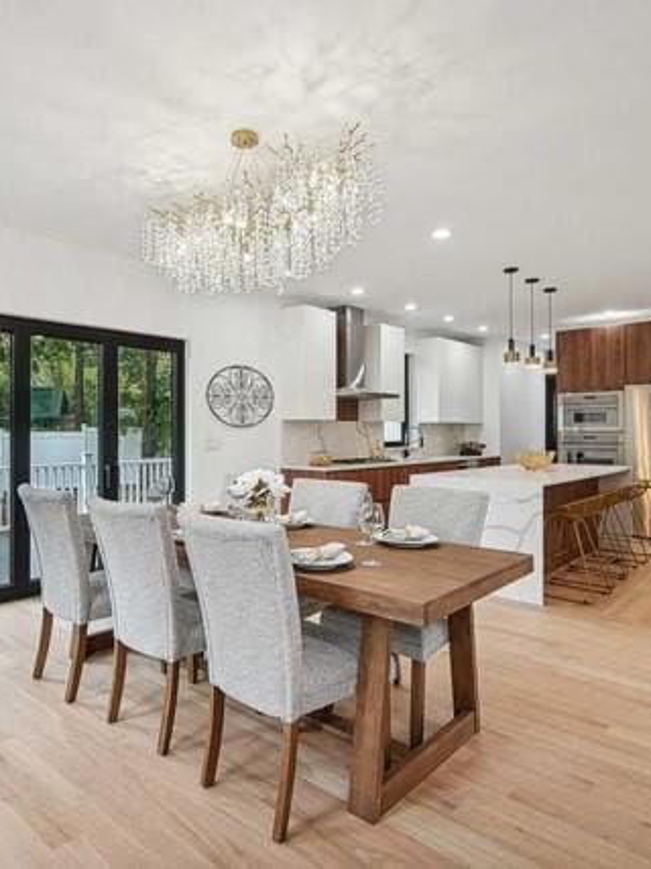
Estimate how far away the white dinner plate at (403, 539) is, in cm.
246.5
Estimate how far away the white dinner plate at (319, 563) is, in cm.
209.2
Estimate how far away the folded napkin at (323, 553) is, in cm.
218.9
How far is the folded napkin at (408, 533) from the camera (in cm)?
253.7
